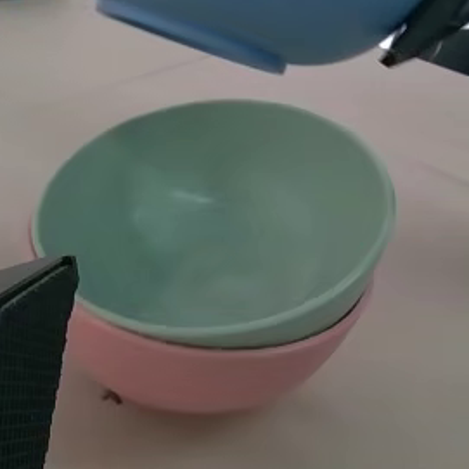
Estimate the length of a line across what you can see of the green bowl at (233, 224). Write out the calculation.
Actual span ≈ 11.6 cm
Edges: (35, 224), (393, 224)
Span in the image = 393 - 35 = 358 px
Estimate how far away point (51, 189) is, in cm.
23.8
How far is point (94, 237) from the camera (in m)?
0.256
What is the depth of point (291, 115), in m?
0.277
